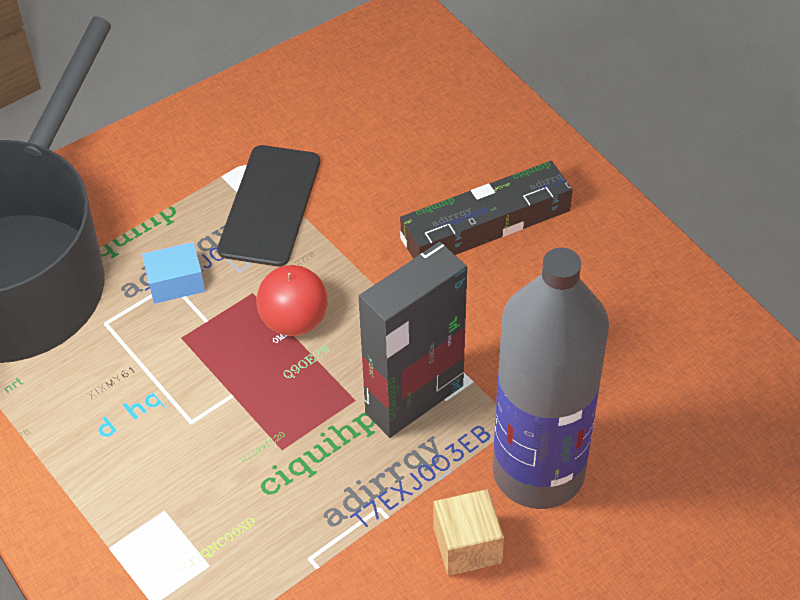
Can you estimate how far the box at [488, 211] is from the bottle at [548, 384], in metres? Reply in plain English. The distance of the bottle at [548, 384] from the box at [488, 211] is about 0.37 m.
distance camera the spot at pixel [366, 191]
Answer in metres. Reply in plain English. From the viewpoint of this photo, the spot at pixel [366, 191] is 1.65 m away.
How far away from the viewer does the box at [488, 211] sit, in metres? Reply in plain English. The camera is separated from the box at [488, 211] by 1.58 m.
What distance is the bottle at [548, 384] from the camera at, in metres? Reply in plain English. From the viewpoint of this photo, the bottle at [548, 384] is 1.25 m away.
